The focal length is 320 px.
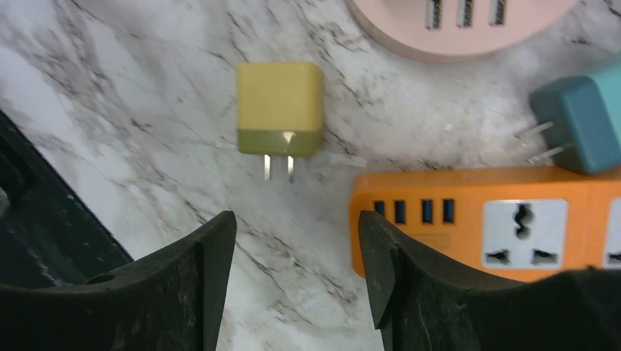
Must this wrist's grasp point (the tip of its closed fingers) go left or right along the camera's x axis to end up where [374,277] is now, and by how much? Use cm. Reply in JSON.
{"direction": "right", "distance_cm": 3.0}

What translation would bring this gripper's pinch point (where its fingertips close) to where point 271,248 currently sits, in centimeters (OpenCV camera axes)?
(-2.0, 2.7, 5.3)

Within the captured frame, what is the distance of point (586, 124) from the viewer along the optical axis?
129mm

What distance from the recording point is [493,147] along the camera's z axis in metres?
0.162

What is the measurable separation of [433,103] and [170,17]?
0.496ft

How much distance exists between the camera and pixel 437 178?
6.09 inches

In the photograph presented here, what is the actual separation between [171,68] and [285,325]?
0.179 metres

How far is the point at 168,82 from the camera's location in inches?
7.31

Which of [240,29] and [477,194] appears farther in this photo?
[240,29]

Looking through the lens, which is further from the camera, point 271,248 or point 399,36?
point 271,248

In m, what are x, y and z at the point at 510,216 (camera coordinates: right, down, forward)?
(0.088, 0.017, 0.140)

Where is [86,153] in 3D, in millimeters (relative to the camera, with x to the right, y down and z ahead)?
(-150, -16, 209)

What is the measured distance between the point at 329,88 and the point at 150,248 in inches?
6.45

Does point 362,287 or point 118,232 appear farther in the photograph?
point 118,232

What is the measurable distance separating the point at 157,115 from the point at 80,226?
107 millimetres

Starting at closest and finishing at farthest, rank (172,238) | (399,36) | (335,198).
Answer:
(399,36), (335,198), (172,238)

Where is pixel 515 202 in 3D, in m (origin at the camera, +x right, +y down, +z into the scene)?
(0.089, 0.011, 0.138)

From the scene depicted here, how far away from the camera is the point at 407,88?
163 millimetres

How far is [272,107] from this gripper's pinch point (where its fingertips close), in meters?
0.053

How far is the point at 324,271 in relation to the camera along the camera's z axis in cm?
19.9

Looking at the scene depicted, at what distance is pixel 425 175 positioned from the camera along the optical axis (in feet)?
0.524

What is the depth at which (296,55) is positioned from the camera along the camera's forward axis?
0.168 m

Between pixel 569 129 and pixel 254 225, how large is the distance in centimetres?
16.8

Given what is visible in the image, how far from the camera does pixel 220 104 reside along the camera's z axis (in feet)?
0.601

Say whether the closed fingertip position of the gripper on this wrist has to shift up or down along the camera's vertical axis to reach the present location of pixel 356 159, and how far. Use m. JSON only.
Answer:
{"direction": "up", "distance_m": 0.028}

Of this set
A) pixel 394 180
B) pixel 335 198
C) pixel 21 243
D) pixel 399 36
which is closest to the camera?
pixel 399 36

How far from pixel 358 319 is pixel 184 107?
17.1 cm
